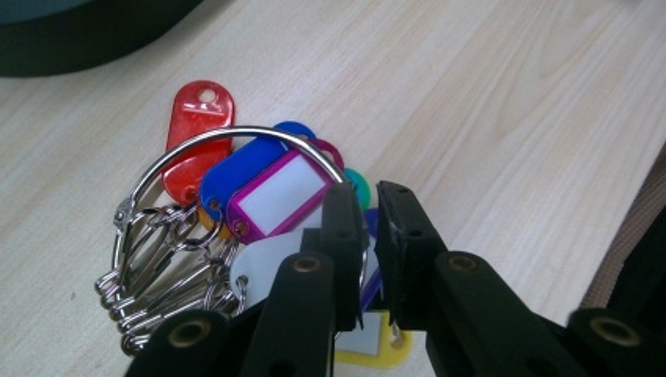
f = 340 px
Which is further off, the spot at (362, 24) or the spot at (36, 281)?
The spot at (362, 24).
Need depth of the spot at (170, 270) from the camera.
11.9 cm.
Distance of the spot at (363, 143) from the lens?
14.0 cm.
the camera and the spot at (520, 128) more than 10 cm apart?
Yes.
